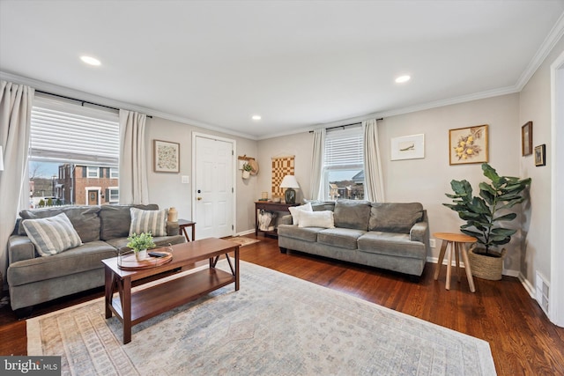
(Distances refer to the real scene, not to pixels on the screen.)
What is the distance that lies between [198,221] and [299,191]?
84.2 inches

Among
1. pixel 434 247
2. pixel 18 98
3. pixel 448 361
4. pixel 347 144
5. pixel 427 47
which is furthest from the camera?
pixel 347 144

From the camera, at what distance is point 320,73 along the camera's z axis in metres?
2.46

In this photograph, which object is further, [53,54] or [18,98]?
[18,98]

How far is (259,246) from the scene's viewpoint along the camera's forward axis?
4.18 meters

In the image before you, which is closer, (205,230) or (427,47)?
(427,47)

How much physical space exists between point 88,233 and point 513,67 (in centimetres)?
510

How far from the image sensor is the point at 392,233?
323 cm

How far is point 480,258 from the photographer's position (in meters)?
2.71

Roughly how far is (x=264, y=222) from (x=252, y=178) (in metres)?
1.19

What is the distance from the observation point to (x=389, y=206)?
11.3ft

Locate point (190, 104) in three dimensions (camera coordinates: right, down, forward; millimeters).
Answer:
(-1382, -1268, 3387)

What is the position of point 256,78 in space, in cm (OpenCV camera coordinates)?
(-29, -126, 257)

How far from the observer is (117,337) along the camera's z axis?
5.48ft

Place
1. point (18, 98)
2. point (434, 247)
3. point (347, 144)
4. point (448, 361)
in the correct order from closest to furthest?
point (448, 361), point (18, 98), point (434, 247), point (347, 144)

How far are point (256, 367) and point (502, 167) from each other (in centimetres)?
364

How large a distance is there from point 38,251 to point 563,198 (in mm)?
4574

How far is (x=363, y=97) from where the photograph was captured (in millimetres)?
3100

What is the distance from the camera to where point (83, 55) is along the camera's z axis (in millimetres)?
2080

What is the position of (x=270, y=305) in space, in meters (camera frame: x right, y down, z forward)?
(-0.11, 1.12, 2.12)

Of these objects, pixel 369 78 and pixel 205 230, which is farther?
pixel 205 230

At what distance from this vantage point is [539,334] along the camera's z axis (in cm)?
171

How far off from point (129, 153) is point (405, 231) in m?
4.19
